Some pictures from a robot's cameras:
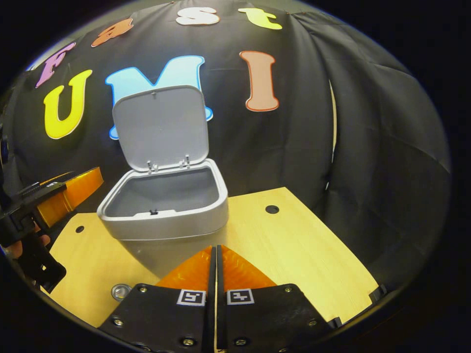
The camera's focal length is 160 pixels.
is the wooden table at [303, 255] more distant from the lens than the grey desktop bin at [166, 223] yep
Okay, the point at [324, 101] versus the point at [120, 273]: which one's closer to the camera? That would be the point at [120, 273].
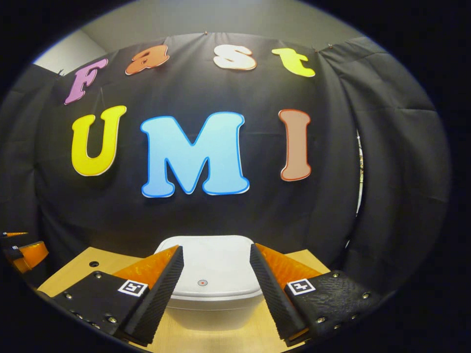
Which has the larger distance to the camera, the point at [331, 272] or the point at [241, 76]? That would be the point at [241, 76].
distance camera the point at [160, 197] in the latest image Its depth is about 43.8 cm.
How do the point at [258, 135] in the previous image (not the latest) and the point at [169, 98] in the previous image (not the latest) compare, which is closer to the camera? The point at [169, 98] in the previous image (not the latest) sits closer.
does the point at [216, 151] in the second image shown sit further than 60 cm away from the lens nope
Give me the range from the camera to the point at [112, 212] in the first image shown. Close to 16.9 cm.
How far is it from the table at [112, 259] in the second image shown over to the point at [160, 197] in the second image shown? ~38.5 cm
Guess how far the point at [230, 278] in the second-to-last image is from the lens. 8.3 cm or so.
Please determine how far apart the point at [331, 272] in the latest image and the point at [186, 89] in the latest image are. Straight line: 55.6 cm.
